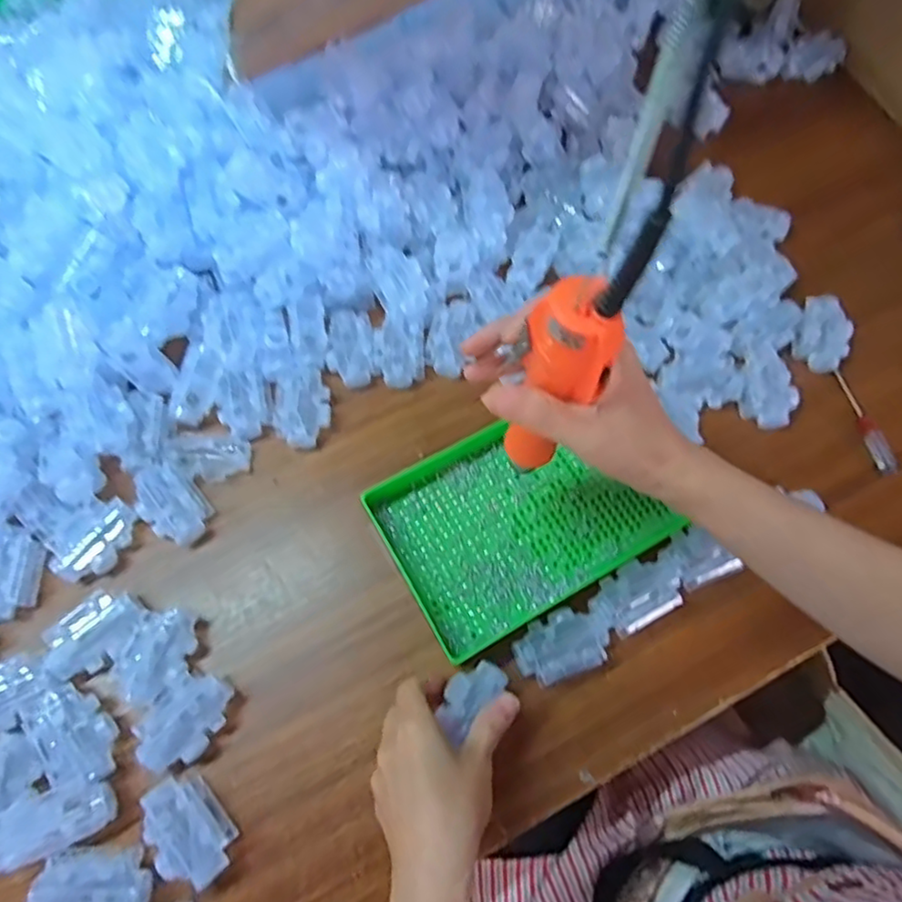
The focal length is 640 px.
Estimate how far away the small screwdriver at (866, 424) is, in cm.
56.3
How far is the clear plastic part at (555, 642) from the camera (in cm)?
47.9
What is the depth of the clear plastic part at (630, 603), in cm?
48.9
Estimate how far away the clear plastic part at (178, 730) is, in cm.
45.6
